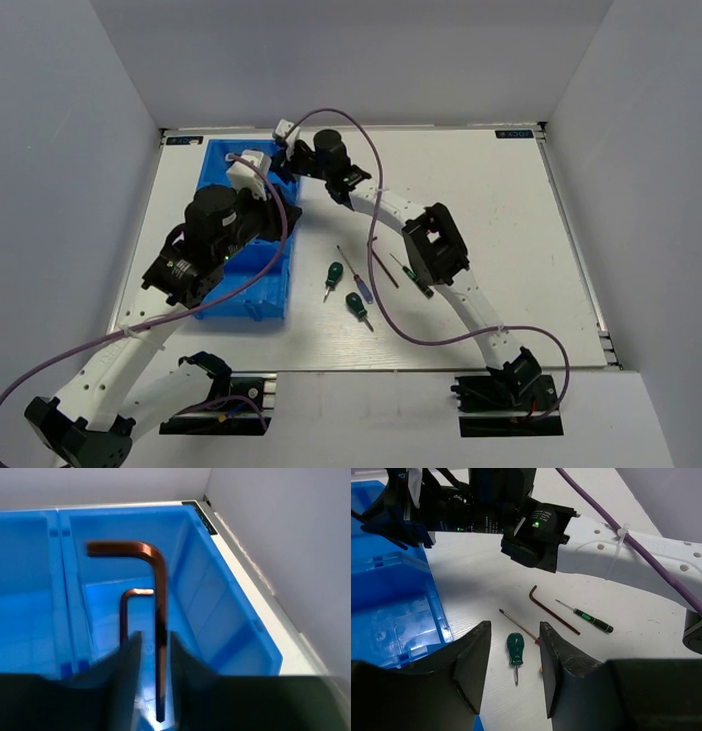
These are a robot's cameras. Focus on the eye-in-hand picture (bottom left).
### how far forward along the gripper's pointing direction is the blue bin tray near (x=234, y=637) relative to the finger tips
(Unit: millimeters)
37 mm

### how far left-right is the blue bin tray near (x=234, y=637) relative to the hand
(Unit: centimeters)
Right 7.3 cm

